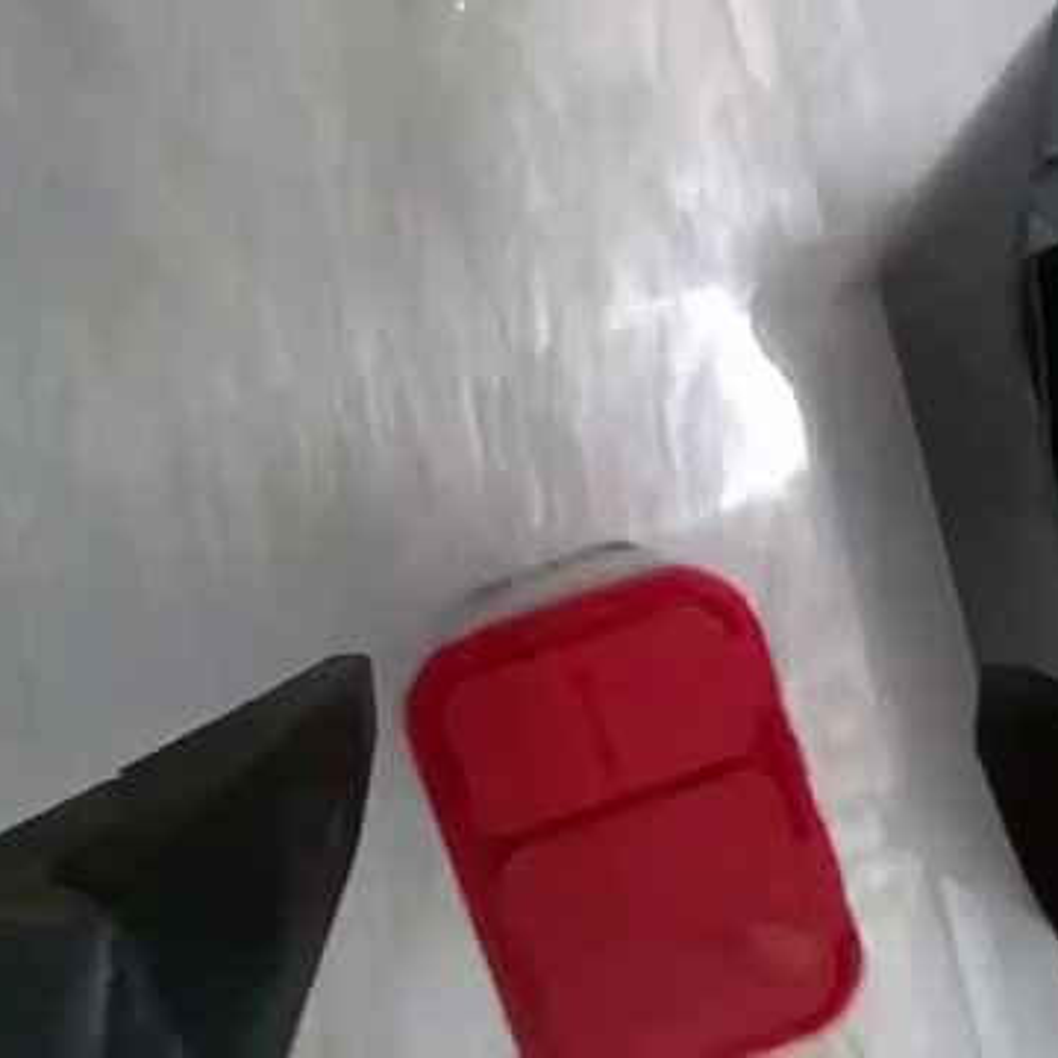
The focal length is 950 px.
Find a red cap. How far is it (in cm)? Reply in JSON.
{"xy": [627, 809], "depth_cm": 10.6}
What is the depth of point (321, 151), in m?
0.195
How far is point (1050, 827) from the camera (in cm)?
9.2
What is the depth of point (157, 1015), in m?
0.063
